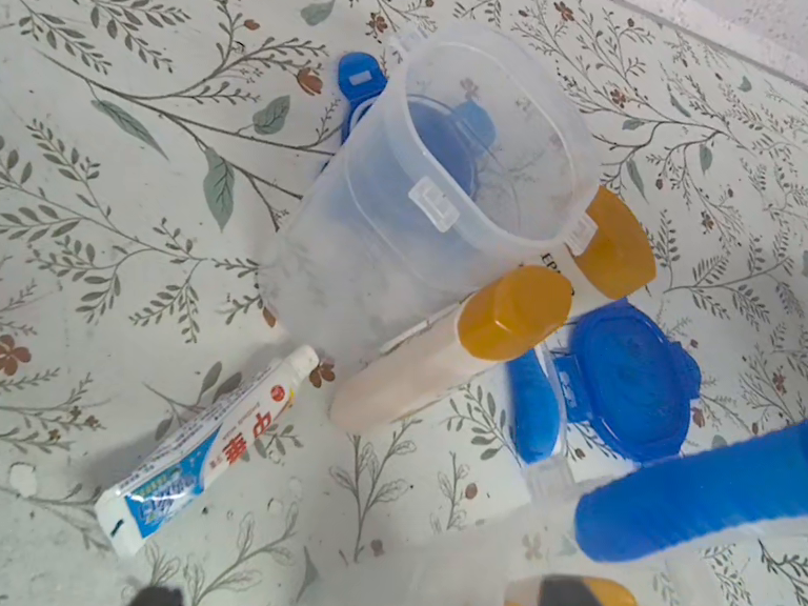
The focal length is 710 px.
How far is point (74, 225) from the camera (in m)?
0.290
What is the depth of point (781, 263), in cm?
52.9
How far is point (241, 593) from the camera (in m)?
0.264
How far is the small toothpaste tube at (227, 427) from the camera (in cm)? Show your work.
Physical size ≈ 10.1 cm
Edges: (106, 534), (314, 352)
Size in the image = √((314 − 106)² + (534 − 352)²) = 276 px
Distance = focal length × physical size ÷ size in the image = 710 × 10.1 ÷ 276 = 26.0 cm
